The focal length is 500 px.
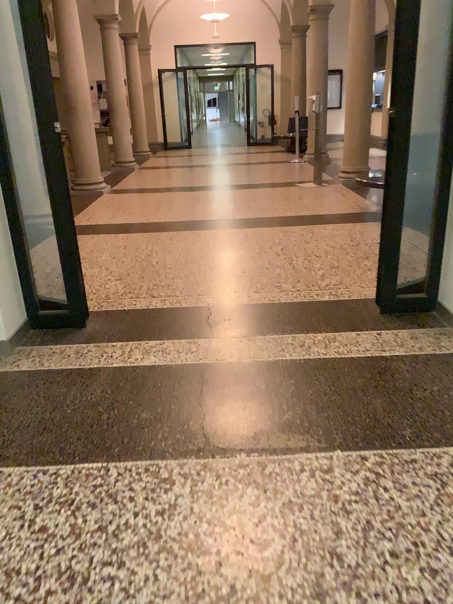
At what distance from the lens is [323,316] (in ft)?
10.1

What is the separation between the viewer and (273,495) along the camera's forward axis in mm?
1696

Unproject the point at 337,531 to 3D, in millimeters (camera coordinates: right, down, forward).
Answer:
(345, 726, 1550)

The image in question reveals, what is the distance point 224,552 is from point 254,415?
27.4 inches

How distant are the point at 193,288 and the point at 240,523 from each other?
2.21 metres

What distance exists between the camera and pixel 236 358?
263 centimetres

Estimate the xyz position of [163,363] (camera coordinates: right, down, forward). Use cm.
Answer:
(-33, 35, 261)

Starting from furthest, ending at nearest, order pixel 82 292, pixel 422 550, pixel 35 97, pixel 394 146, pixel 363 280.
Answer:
pixel 363 280 > pixel 82 292 > pixel 394 146 > pixel 35 97 > pixel 422 550

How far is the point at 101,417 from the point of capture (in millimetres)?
2150

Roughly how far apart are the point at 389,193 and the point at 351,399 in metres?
1.30

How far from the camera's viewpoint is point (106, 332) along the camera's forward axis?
117 inches

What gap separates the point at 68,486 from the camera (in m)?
1.77

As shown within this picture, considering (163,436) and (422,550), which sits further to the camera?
(163,436)

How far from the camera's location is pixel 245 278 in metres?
3.79

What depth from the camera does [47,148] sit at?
2688mm

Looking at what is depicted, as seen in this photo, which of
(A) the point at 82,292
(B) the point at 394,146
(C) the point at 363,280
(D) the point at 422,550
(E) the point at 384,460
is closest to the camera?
(D) the point at 422,550

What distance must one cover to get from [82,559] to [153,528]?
0.22 m

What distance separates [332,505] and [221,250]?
10.1 feet

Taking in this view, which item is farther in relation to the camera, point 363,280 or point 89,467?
point 363,280

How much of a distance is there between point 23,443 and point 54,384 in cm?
46

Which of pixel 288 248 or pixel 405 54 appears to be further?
pixel 288 248

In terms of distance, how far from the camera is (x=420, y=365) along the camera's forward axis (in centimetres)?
247

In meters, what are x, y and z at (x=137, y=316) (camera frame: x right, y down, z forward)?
(-0.56, 0.13, 3.19)
